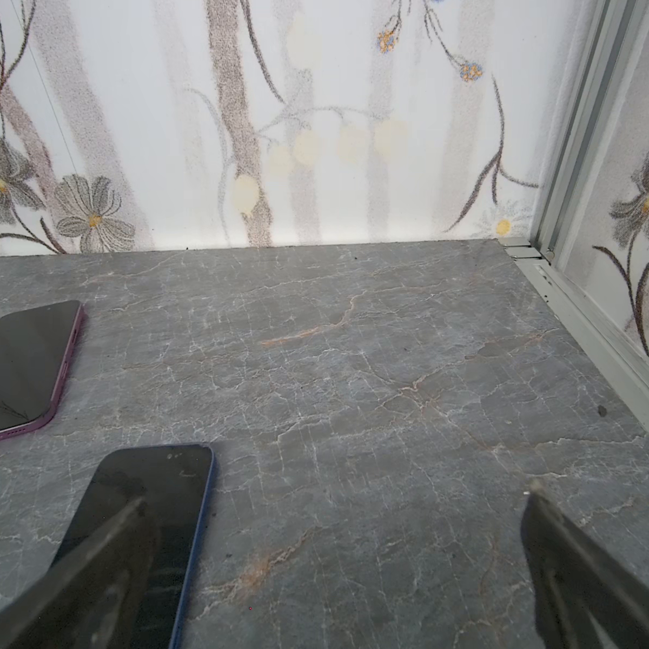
Is the TCP nearer the blue-edged phone at (x=168, y=494) or the metal rail?
blue-edged phone
How far do the fingertips need to slide left or right to match up with the purple-edged phone at (x=10, y=373) (m)?
0.252 to the left
what's the forward distance to the purple-edged phone at (x=10, y=373) from the fingertips along the approach axis
Answer in m. Leave out the unit.
0.177
